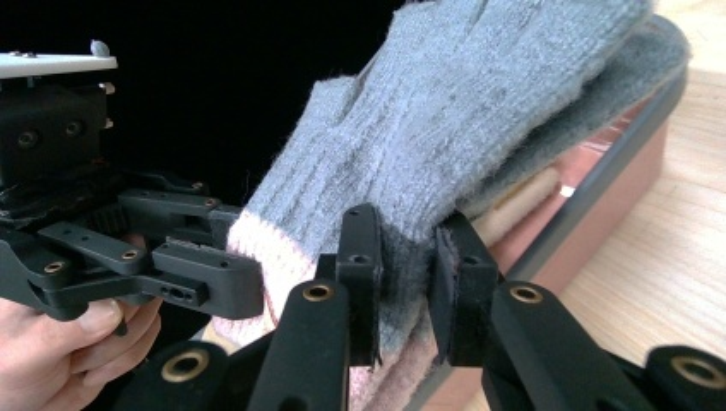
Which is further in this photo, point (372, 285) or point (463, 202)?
point (463, 202)

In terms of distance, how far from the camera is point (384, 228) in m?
0.097

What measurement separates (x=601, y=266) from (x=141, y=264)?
234 mm

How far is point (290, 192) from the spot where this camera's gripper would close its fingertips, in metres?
0.037

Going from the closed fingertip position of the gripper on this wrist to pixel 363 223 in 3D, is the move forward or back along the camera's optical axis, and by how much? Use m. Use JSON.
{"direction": "back", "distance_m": 0.023}

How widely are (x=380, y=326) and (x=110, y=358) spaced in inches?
6.33

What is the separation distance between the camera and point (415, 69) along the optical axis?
0.115 m

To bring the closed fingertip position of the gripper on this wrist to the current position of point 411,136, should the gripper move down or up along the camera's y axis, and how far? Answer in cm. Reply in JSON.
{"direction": "up", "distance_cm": 2.5}

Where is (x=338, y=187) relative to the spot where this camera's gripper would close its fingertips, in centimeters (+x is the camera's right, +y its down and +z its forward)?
(-1.6, -1.2, 0.2)

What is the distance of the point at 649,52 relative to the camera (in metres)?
0.084

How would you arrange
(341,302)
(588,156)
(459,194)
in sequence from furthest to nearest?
(588,156) > (459,194) > (341,302)

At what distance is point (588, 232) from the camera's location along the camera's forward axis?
18.7cm

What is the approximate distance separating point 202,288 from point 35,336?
0.242 feet

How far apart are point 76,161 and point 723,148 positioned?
342 millimetres

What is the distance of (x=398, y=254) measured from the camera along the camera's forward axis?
0.093 m

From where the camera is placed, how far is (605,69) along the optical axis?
0.293 feet

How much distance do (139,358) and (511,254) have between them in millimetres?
228

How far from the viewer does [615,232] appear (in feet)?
0.719

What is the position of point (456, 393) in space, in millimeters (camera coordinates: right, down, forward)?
(49, 98, 194)

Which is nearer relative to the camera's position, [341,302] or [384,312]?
[341,302]

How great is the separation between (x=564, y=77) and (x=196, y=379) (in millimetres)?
90

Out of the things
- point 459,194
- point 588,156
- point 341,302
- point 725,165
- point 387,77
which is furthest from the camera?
point 588,156

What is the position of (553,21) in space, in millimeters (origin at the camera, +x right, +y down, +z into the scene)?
(45, -44, 88)

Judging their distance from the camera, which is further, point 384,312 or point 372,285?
point 384,312

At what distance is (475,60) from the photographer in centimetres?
9.7

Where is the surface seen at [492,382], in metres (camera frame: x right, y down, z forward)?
(0.023, 0.032, 0.066)

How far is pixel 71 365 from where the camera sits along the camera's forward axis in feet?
0.544
